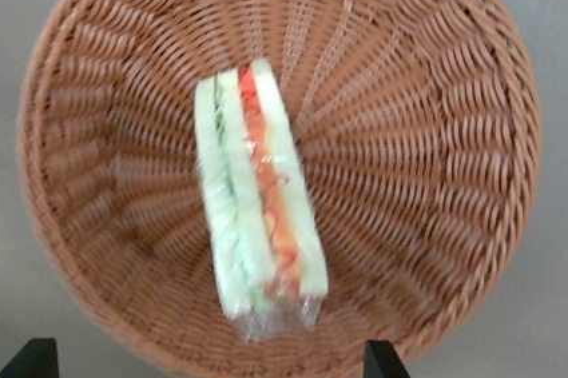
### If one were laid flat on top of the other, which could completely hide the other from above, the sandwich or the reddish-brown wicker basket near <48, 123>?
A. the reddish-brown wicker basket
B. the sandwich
A

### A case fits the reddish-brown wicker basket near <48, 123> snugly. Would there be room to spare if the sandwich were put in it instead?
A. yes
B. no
A

